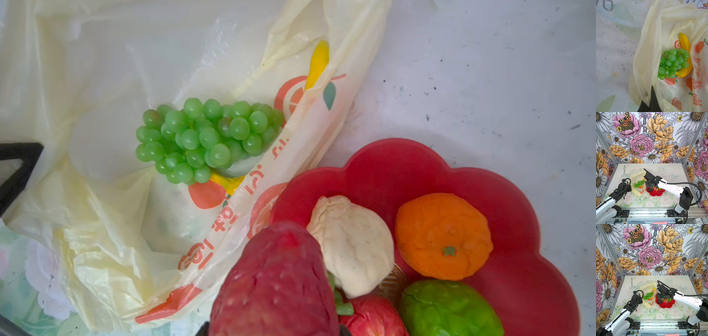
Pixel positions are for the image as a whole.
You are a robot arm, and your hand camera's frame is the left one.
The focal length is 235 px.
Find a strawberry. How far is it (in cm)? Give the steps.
Location: (272, 293)
Opposite edges: (211, 310), (335, 310)
Apparent span = 335 - 211 = 124 px
Physical span ≈ 4.5 cm
Distance = focal length × physical span / apparent span = 235 × 4.5 / 124 = 8.5 cm
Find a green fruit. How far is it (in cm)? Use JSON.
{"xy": [452, 330], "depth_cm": 17.1}
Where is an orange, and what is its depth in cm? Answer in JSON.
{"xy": [442, 236], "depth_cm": 18.1}
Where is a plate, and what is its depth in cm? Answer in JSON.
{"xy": [415, 159], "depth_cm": 20.1}
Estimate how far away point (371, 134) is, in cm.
25.3
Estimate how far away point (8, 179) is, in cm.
17.8
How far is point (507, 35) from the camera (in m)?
0.244
